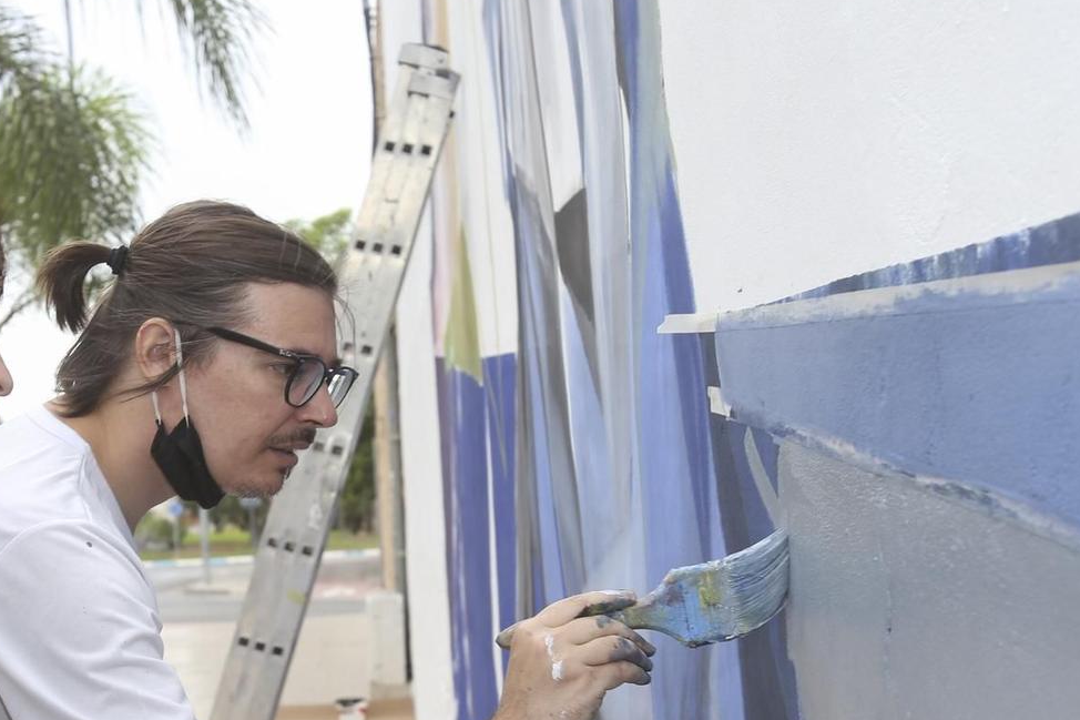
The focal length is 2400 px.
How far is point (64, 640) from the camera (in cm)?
162.9
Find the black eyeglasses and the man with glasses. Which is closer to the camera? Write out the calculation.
Black eyeglasses: at (298, 369), depth ≈ 193.6 cm
Man with glasses: at (85, 602), depth ≈ 163.4 cm
Comparison: 163.4 < 193.6
Closer: man with glasses
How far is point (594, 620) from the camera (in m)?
1.509
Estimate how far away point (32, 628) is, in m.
1.639
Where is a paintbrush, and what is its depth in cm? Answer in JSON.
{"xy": [706, 596], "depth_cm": 137.7}
